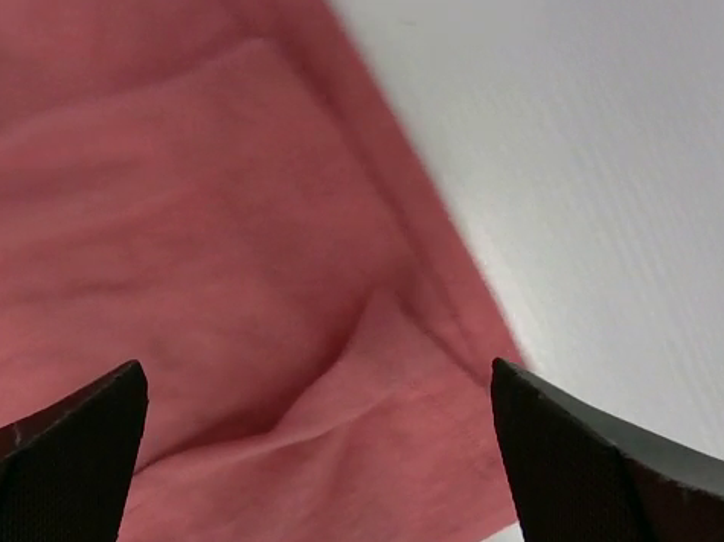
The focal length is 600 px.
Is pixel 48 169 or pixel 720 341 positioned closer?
pixel 48 169

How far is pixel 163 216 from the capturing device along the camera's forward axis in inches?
8.19

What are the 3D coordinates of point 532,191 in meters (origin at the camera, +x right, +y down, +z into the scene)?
(0.060, -0.028, 0.215)

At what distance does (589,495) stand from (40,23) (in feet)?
0.688

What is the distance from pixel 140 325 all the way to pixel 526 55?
166 mm

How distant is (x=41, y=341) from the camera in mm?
215

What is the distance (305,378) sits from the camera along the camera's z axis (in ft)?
0.732

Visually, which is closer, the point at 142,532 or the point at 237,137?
the point at 237,137

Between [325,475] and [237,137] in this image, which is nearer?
[237,137]

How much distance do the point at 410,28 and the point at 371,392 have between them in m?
0.130

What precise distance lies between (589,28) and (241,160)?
0.125 meters

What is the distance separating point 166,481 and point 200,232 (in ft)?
0.335

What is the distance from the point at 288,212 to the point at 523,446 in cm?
11.8

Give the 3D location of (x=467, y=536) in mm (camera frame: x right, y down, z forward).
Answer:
(43, 110, 244)

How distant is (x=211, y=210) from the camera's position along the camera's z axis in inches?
8.19

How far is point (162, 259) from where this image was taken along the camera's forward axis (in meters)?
0.211

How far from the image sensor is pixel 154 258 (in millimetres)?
211

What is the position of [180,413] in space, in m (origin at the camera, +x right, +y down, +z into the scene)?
(-0.070, 0.055, 0.224)

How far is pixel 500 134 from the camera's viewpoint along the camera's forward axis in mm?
210

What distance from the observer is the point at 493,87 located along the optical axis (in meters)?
0.207

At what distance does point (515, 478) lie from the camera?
0.131 meters
